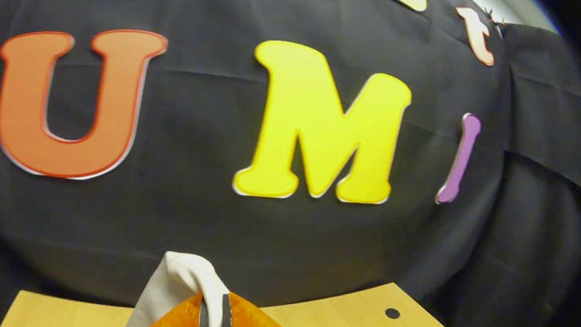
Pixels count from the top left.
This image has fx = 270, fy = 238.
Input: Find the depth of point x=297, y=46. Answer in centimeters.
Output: ~42.5 cm.
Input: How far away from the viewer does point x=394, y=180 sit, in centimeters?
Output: ~59.2 cm.
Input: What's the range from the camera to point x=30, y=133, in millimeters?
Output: ~280 mm.
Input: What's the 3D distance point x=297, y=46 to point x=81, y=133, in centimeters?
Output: ~40.7 cm.
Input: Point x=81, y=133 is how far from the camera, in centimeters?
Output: ~32.8 cm.
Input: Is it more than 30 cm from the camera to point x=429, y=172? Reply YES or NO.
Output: YES.
